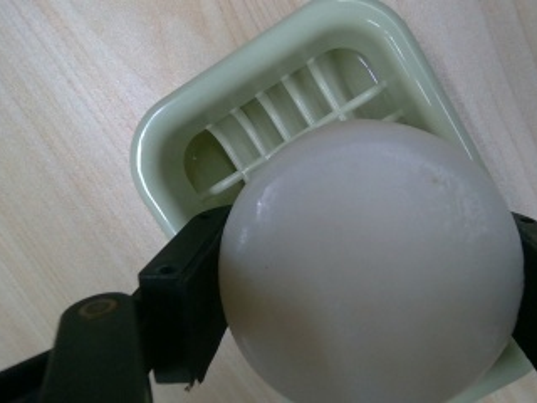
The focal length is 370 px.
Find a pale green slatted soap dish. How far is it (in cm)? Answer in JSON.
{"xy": [334, 68], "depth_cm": 10.9}
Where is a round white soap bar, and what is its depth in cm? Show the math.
Pixel: (371, 276)
Edge pixels: (220, 261), (521, 261)
Span in the image = 521 - 220 = 301 px
Actual span ≈ 6.1 cm
Depth = focal length · actual span / span in the image = 370 · 6.1 / 301 = 7.5 cm
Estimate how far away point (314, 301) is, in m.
0.071
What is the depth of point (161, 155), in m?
0.098
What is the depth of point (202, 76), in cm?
9.4
